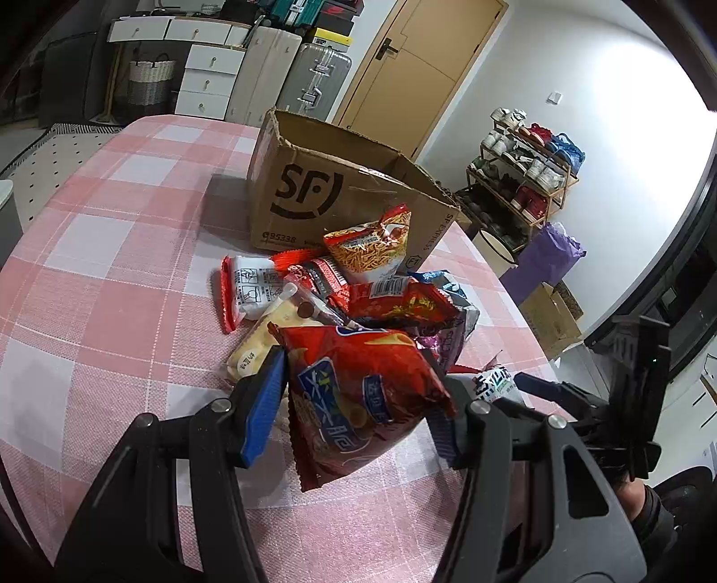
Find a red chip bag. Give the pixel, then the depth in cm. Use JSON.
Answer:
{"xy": [358, 398], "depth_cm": 9.0}

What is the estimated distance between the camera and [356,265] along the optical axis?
0.818 feet

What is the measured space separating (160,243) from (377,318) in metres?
0.224

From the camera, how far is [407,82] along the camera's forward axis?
2552 millimetres

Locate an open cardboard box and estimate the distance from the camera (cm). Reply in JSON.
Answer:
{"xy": [313, 197], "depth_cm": 25.1}

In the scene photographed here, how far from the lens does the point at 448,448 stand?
65mm

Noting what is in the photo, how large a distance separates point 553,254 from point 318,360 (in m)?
2.068

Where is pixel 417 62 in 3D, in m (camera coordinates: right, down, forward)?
(0.794, -2.570, 2.347)

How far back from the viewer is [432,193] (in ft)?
1.163

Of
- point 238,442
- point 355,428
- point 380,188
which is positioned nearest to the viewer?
point 238,442

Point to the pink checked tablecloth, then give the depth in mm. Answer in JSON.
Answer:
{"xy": [112, 278], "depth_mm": 181}

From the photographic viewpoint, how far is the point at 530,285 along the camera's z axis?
5.634 ft

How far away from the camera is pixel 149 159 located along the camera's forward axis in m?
0.320

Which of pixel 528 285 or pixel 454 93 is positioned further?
pixel 454 93

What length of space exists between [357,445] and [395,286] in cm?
12.2

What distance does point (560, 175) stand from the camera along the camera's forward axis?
61.34 inches

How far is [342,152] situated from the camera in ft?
1.311

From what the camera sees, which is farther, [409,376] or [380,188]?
[380,188]

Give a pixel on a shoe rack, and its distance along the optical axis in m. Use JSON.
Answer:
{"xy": [524, 179], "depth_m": 1.857}

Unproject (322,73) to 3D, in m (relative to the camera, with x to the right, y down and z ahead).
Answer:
(-0.207, -1.678, 1.716)

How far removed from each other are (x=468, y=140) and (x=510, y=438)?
3.516m
